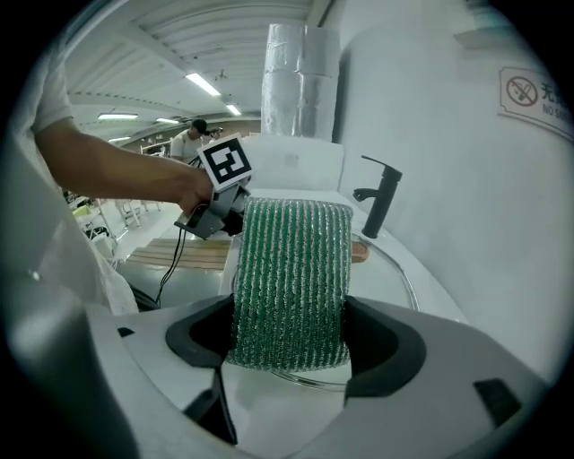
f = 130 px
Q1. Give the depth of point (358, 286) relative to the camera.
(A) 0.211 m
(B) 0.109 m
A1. A

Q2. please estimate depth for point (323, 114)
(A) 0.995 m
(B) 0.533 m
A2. B

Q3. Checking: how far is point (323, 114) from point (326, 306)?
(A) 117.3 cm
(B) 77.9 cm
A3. B

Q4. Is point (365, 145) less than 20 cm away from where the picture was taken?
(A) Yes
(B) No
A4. B

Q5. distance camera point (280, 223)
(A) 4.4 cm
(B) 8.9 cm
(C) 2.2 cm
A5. B

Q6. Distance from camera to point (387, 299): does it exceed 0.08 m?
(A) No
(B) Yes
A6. B

